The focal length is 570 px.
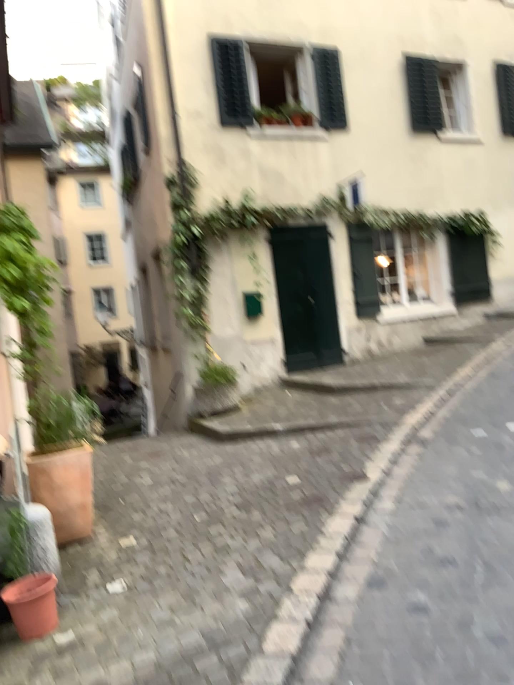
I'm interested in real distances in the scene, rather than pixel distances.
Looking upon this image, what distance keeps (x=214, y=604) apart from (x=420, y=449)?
2.40 meters

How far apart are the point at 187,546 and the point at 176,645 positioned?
1060 mm

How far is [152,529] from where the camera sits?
12.9ft

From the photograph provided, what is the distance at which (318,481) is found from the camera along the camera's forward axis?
4.20 m

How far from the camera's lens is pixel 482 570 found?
2727 millimetres

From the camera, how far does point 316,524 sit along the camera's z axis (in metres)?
3.48

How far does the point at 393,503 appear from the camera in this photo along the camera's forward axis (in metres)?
3.66

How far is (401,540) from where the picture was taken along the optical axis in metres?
3.15

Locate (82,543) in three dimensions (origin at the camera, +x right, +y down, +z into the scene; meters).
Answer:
(-1.19, 1.37, 3.89)

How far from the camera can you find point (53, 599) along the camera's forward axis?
287 centimetres

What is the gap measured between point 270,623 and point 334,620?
281 mm

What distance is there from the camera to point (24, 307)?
13.2 feet

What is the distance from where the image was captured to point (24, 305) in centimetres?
401

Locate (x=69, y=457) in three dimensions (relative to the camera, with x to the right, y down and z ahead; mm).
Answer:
(-1285, 798, 3918)

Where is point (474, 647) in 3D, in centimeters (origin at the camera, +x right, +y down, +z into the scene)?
(82, 117, 218)
